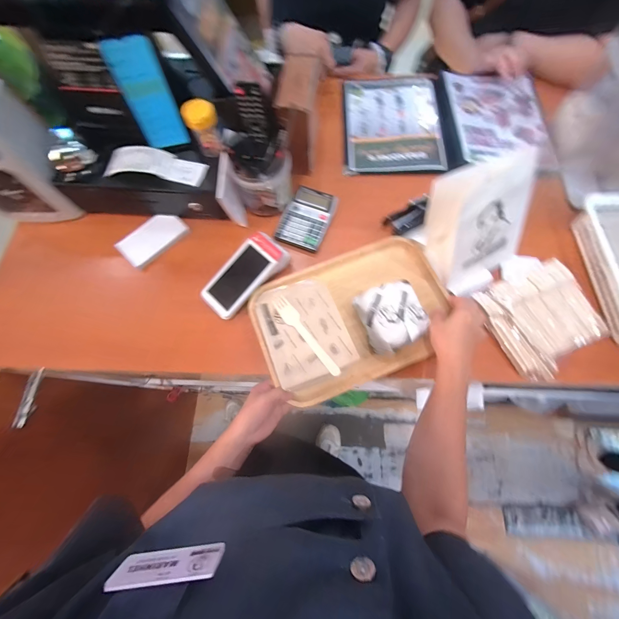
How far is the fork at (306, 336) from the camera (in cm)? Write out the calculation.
Opposite edges: (276, 299), (339, 375)
Real span ≈ 15.4 cm
Apparent span = √((339 - 276)² + (375 - 299)²) = 99 px
Focal length ≈ 270 px
Depth = focal length × real span / apparent span = 270 × 15.4 / 99 = 42.0 cm
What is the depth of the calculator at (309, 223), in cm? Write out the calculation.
Opposite edges: (317, 190), (295, 247)
Real span ≈ 12.6 cm
Apparent span = √((317 - 295)² + (247 - 190)²) = 61 px
Depth = focal length × real span / apparent span = 270 × 12.6 / 61 = 55.8 cm
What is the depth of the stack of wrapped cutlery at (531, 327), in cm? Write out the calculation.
Opposite edges: (490, 284), (553, 380)
Real span ≈ 20.6 cm
Apparent span = √((553 - 490)² + (380 - 284)²) = 115 px
Depth = focal length × real span / apparent span = 270 × 20.6 / 115 = 48.4 cm
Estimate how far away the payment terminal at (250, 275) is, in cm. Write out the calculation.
Opposite edges: (210, 307), (278, 244)
Real span ≈ 17.4 cm
Apparent span = √((278 - 210)² + (307 - 244)²) = 93 px
Depth = focal length × real span / apparent span = 270 × 17.4 / 93 = 50.5 cm
